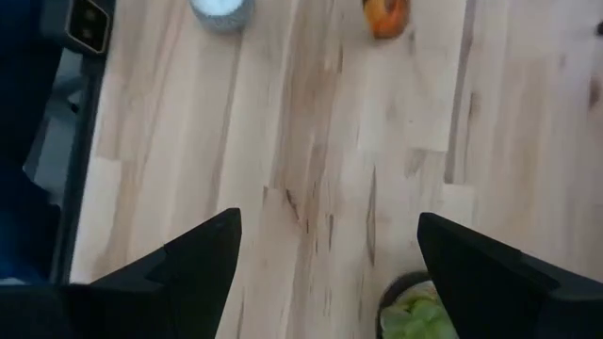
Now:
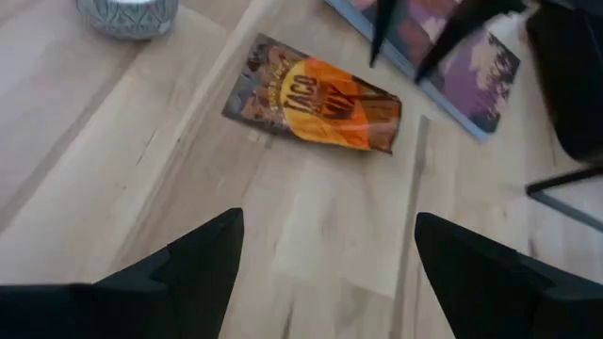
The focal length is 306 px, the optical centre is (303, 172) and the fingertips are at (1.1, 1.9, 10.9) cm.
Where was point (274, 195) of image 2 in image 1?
[350, 102]
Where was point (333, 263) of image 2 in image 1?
[398, 137]
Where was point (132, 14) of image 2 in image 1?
[234, 17]
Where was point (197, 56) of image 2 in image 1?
[276, 21]
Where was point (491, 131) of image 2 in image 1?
out of view
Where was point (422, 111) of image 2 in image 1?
out of view
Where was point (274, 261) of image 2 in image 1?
[358, 145]
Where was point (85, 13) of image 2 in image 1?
[209, 27]
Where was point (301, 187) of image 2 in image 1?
[368, 91]
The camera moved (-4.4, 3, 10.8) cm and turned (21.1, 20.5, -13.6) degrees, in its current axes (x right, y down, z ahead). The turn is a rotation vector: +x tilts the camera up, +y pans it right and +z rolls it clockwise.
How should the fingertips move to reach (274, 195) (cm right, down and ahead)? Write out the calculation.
In image 1: (350, 102)
Lens distortion: small
Corrected for the turn = (350, 102) rotated by (-21.1, -20.5, 13.6) degrees = (241, 216)
Disparity in x = 241 - 274 = -33 px
Pixels from centre = 241 - 303 = -62 px
Depth = (focal length × move right - pixels from centre × move ahead) / disparity = (306 × (-4.4) - (-62) × 10.8) / (-33) = (-1346.4 - (-669.6)) / (-33) = -676.8 / (-33) = 20.5 cm
Right of the camera = (x - centre x) × depth / focal length = (274 - 303) × 20.5 / 306 = -1.9 cm
Down from the camera = (y - centre y) × depth / focal length = (195 - 172) × 20.5 / 306 = 1.5 cm
From the fingertips = (right, down, depth) - fingertips = (-1.9, 1.5, 20.5) - (1.1, 1.9, 10.9) = (-3.0, -0.4, 9.6) cm
Between the fingers? no
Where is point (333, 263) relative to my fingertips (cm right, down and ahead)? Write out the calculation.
In image 1: (398, 137)
Lens distortion: small
Corrected for the turn = (398, 137) rotated by (-21.1, -20.5, 13.6) degrees = (279, 261)
Disparity in x = 279 - 333 = -54 px
Pixels from centre = 279 - 303 = -24 px
Depth = (focal length × move right - pixels from centre × move ahead) / disparity = (306 × (-4.4) - (-24) × 10.8) / (-54) = (-1346.4 - (-259.2)) / (-54) = -1087.2 / (-54) = 20.1 cm
Right of the camera = (x - centre x) × depth / focal length = (333 - 303) × 20.1 / 306 = 2.0 cm
Down from the camera = (y - centre y) × depth / focal length = (263 - 172) × 20.1 / 306 = 6.0 cm
From the fingertips = (right, down, depth) - fingertips = (2.0, 6.0, 20.1) - (1.1, 1.9, 10.9) = (0.9, 4.1, 9.2) cm
Between the fingers? no
